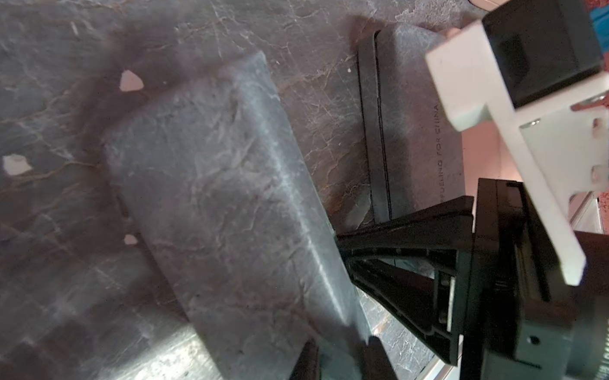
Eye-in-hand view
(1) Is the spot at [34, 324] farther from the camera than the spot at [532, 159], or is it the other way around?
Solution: I'd go with the spot at [34, 324].
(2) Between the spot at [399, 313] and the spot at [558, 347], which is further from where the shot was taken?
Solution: The spot at [399, 313] lies farther out.
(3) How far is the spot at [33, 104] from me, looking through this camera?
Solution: Around 122 mm.
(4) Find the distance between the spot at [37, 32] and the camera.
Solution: About 123 mm.
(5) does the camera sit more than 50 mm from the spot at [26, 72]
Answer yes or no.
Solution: yes
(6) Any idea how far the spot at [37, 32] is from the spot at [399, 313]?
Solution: Estimated: 190 mm.
